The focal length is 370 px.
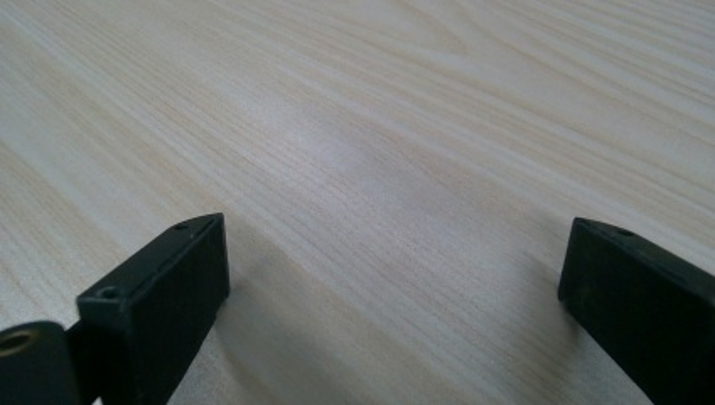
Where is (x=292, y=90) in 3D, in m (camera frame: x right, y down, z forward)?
(-0.023, -0.041, 0.134)

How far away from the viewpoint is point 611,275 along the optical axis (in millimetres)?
70

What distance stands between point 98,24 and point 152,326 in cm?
15.3

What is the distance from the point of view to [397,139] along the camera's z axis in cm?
12.3

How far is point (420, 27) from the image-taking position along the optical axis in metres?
0.150

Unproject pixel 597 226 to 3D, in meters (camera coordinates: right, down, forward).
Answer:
(0.050, 0.005, 0.076)

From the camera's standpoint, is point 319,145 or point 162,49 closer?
point 319,145

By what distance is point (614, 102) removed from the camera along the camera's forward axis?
131 mm

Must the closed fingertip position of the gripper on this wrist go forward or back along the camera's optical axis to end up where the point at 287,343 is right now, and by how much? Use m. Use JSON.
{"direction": "back", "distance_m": 0.018}

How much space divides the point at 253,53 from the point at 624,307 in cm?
14.1

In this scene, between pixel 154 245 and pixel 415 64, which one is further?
pixel 415 64

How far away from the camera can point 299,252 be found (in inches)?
4.14

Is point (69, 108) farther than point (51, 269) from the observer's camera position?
Yes

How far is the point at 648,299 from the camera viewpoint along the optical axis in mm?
62

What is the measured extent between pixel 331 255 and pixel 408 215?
0.026 m

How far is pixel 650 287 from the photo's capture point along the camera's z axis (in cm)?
6.2

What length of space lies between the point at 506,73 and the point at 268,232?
0.344 feet

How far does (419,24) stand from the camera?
0.150m

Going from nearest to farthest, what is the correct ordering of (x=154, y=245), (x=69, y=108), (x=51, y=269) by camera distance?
(x=154, y=245) → (x=51, y=269) → (x=69, y=108)

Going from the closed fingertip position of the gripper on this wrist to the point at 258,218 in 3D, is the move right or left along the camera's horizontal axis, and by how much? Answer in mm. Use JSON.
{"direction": "left", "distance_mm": 38}

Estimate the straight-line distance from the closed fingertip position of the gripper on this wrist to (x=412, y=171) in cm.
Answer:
1.9

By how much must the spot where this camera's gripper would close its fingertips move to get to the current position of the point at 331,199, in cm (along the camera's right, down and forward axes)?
(-1.7, -0.7, 0.1)

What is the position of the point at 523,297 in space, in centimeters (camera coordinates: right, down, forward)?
(4.5, 2.6, 9.9)

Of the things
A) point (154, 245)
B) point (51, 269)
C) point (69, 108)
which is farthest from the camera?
point (69, 108)

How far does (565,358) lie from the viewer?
0.092 metres

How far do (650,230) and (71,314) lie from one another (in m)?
0.165

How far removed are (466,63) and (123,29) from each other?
5.48 inches
